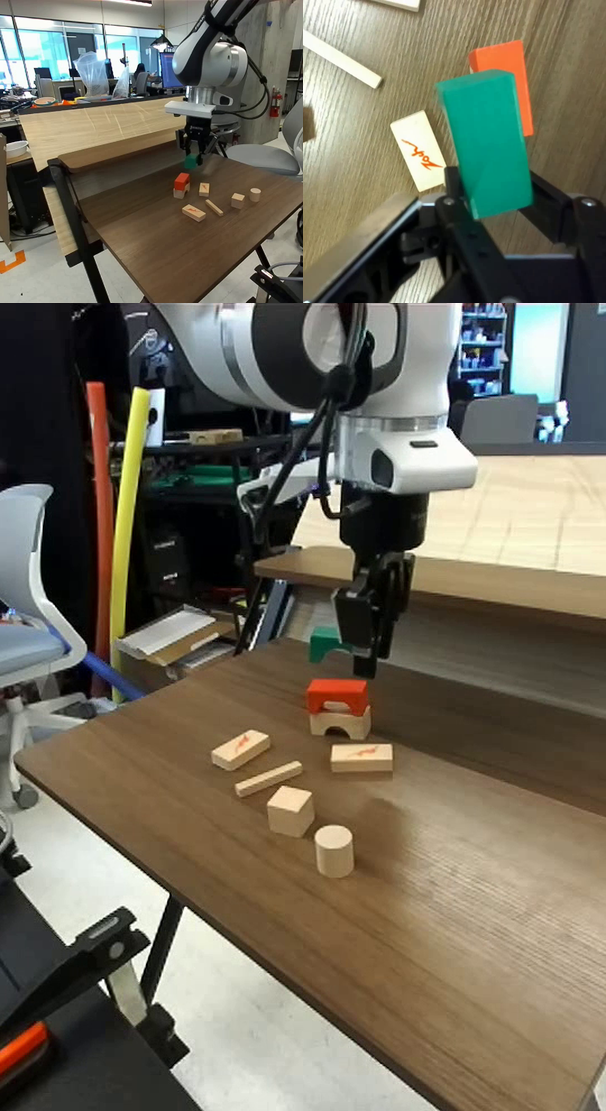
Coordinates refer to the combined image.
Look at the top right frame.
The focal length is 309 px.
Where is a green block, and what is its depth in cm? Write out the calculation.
Pixel: (486, 139)
Opposite edges: (456, 151), (522, 134)
Apparent size = √((522 - 456)² + (151 - 134)²) = 68 px
True size ≈ 3.0 cm
Distance = focal length · true size / apparent size = 309 · 3.0 / 68 = 13.6 cm
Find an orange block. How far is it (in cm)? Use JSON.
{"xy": [501, 57], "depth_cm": 18.9}
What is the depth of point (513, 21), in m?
0.238
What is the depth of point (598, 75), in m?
0.250
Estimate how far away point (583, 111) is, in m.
0.256
